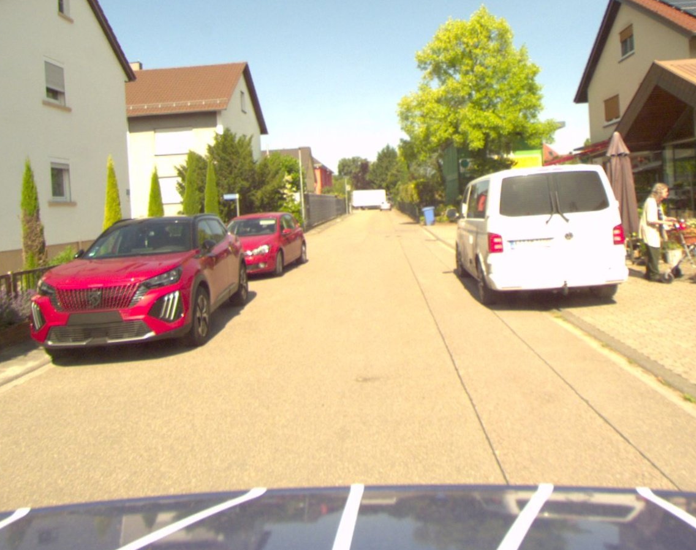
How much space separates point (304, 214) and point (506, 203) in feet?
81.4

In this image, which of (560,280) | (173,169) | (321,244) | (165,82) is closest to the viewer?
(560,280)

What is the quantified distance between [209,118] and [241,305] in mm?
24140

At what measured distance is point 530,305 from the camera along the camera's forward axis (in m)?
8.83

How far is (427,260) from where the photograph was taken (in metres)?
16.4

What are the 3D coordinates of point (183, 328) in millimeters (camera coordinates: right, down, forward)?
(-1731, 540, 6049)

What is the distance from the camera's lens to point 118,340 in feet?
19.0

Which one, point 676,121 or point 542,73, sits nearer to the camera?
point 676,121

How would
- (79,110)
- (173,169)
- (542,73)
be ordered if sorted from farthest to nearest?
(173,169) → (542,73) → (79,110)

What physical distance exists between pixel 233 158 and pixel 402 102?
10091 millimetres

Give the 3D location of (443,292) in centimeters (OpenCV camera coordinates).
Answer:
(181, 30, 1059)

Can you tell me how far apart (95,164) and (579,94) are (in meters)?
23.0

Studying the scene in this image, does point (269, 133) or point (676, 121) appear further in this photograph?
point (269, 133)

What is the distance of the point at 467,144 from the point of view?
1256 inches

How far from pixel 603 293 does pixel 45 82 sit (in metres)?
14.5

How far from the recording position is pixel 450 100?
33.5 m

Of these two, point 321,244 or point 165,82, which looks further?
point 165,82

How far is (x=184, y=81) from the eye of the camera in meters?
33.3

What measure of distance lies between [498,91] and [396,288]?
70.2 feet

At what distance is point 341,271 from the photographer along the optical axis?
14131mm

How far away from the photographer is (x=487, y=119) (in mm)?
28262

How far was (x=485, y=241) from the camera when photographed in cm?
751

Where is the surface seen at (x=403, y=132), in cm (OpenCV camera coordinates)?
(321, -821, 3113)
